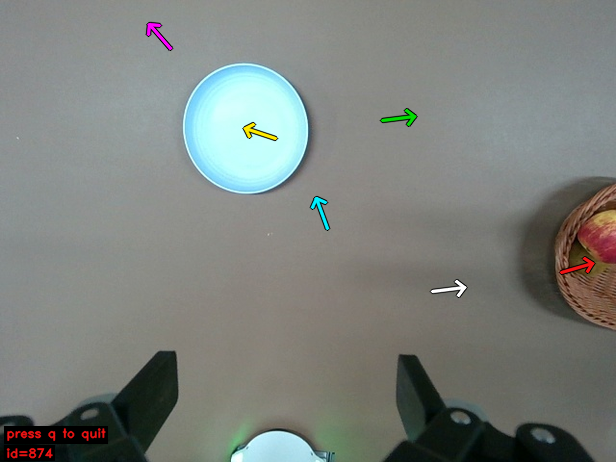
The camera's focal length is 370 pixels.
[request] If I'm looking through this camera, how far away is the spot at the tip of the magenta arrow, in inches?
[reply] The spot at the tip of the magenta arrow sits about 22.8 inches away.
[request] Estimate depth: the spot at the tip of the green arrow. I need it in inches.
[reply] Depth: 23.4 inches.
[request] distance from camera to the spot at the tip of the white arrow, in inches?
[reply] Somewhere near 25.6 inches.
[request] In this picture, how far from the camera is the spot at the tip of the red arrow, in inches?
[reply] Depth: 22.3 inches.
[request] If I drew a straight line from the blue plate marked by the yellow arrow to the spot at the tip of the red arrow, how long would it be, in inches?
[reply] Best guess: 22.7 inches.
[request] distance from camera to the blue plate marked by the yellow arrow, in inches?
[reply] It's about 23.6 inches away.
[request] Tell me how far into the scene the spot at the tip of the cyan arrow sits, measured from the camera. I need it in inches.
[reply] Approximately 24.7 inches.
